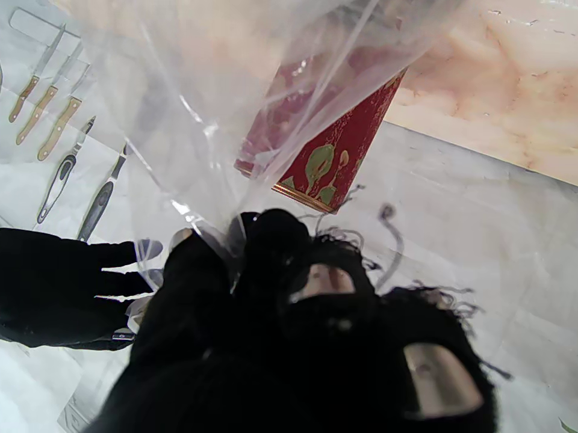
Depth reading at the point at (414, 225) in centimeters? Looking through the camera, the point at (414, 225) is about 46.6 centimetres away.
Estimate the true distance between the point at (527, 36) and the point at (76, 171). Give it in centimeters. A straight line from the point at (527, 36) to the point at (76, 171) would be 70.8 centimetres long.
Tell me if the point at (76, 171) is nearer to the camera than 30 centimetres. No
